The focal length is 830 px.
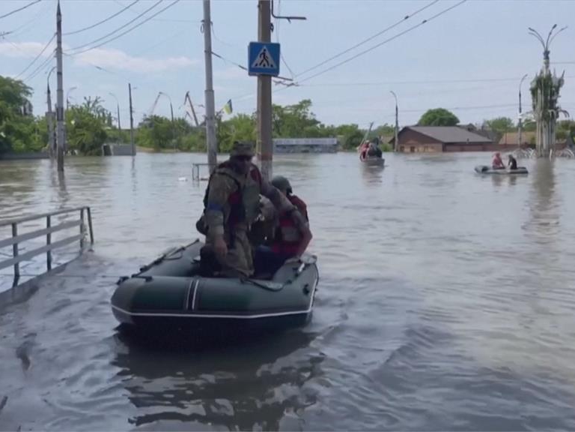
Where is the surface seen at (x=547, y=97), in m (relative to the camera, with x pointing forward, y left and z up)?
(73.21, -23.23, 10.53)

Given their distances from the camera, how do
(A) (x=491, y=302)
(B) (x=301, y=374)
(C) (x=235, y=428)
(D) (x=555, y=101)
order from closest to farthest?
(C) (x=235, y=428), (B) (x=301, y=374), (A) (x=491, y=302), (D) (x=555, y=101)

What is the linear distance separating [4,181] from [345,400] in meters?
33.0

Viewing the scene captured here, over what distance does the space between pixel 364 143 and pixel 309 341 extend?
5120cm

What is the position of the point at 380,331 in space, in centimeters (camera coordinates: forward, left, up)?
(851, -96, -119)

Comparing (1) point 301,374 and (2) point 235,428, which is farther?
(1) point 301,374

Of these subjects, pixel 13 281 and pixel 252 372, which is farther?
pixel 13 281

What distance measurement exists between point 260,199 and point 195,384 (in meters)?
2.39

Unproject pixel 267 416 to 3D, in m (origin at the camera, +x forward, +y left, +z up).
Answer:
(6.02, 0.14, -1.46)

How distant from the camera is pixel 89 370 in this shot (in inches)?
278

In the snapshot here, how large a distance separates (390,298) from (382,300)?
5.7 inches

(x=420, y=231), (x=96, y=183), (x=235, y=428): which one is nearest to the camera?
(x=235, y=428)

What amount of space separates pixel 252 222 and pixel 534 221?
12.0 m

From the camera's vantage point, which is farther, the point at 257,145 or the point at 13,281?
the point at 257,145

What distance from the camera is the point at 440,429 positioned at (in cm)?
576

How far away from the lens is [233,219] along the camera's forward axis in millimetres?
7970

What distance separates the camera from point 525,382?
6.77 metres

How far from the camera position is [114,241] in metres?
15.4

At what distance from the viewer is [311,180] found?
38.6 m

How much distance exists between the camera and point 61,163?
4330 cm

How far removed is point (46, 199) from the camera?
25.6 m

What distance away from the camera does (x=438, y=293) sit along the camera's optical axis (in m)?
10.6

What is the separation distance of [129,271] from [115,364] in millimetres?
4714
